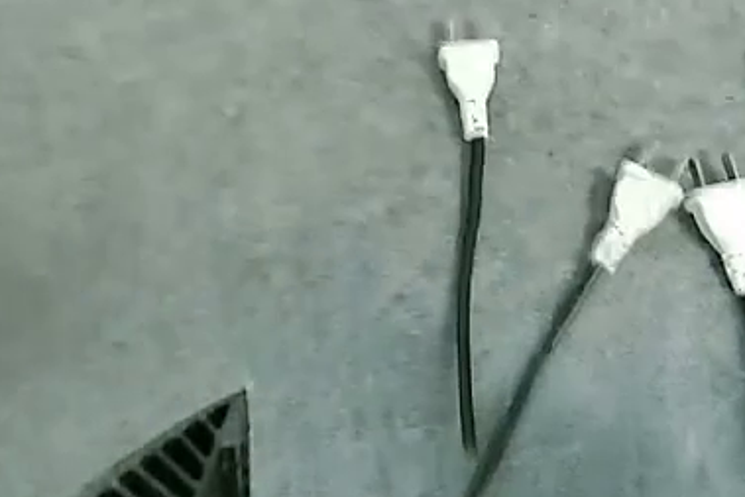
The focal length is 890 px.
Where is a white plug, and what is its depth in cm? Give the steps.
Position in the image: (468, 59)
Opposite edges: (468, 40), (468, 140)
Span in pixels = 140 − 40 = 100 px
Physical span ≈ 4.1 cm
Depth = focal length × physical span ÷ span in pixels = 890 × 4.1 ÷ 100 = 36.5 cm
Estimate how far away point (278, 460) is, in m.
0.337
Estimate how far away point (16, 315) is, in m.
0.376
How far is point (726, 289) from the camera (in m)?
0.321
